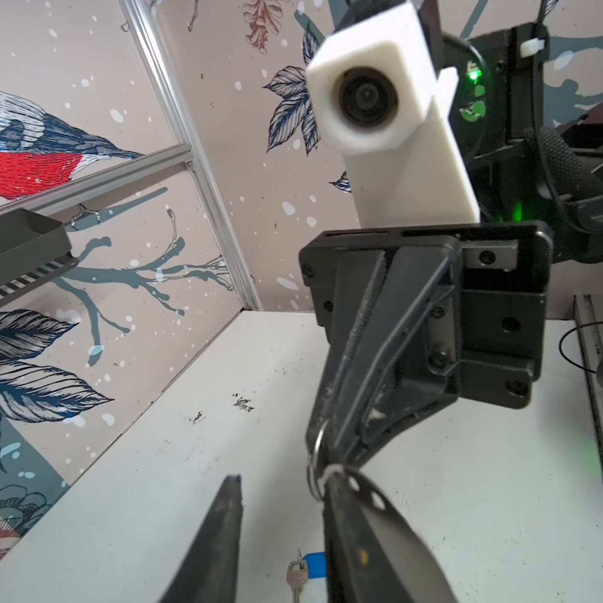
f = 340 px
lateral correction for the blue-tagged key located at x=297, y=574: right
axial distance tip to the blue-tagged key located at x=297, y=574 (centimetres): 13.8
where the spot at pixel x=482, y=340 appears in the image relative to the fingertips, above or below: above
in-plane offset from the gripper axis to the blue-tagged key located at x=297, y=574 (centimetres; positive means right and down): [2.2, 32.8]
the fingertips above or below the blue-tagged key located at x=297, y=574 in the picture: above
